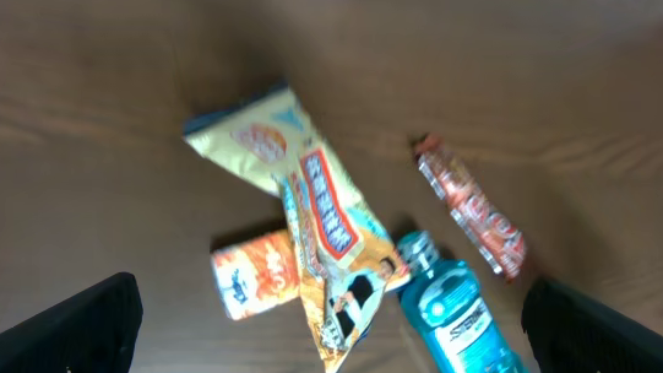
Q: how do i move the hand so it points straight at the bottle located at (445, 309), left/right and up/down
(Unit: mm) Return JSON. Count right and up as positive.
A: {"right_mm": 100, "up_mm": -197}
Q: Tell me how far into the scene the bottle located at (445, 309) sits, measured from the camera. (Unit: mm) Return JSON.
A: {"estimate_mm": 342}
Q: distance left right from fingers to the packet located at (494, 236) in mm? Return JSON. Use signs: + is right.
A: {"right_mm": 165}
Q: Say the depth of the packet located at (494, 236). (Unit: mm) Return JSON.
A: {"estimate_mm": 398}
